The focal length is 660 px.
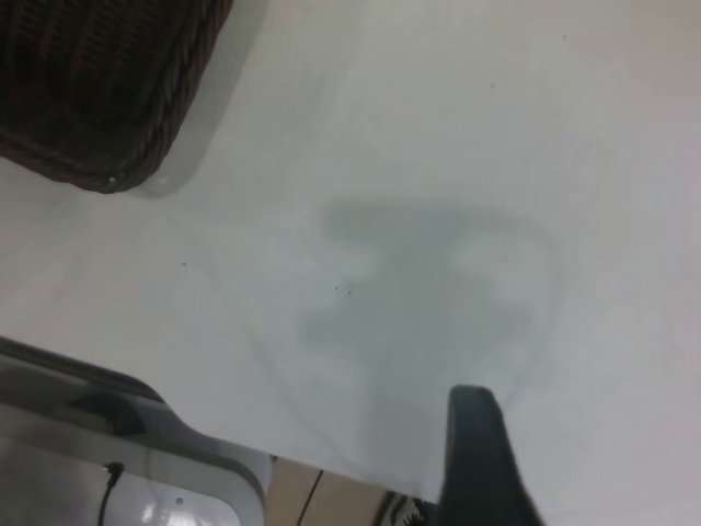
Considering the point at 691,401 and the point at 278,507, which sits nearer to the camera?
the point at 691,401

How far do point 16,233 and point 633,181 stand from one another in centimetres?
42.9

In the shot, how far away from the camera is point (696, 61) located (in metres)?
0.477

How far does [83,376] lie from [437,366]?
2.292 ft

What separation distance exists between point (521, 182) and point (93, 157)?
28.4 centimetres

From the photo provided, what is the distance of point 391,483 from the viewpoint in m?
0.482

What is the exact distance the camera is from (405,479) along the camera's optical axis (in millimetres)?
482

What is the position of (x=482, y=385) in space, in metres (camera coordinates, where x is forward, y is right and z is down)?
(0.481, 0.099, 0.084)

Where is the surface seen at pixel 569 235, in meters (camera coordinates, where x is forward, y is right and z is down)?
(0.479, 0.160, -0.024)

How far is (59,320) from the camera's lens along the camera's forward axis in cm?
45.8

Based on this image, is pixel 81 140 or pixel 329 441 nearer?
pixel 81 140

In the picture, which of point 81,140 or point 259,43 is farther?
point 259,43

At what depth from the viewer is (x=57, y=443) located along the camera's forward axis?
78.4 centimetres

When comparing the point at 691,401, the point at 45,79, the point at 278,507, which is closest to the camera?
the point at 45,79

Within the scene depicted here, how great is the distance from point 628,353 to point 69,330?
1.296 ft

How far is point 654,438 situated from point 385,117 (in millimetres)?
306

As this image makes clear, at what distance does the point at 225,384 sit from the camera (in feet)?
1.537

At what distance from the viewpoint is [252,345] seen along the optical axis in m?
0.468

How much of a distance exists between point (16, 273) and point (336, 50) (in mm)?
265

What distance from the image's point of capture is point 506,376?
48.2 centimetres

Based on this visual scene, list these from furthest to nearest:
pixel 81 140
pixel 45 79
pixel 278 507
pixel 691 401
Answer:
pixel 278 507, pixel 691 401, pixel 45 79, pixel 81 140

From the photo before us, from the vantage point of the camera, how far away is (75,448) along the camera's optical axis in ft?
2.578

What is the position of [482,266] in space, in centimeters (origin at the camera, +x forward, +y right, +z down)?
(47.6, 9.8, -0.1)
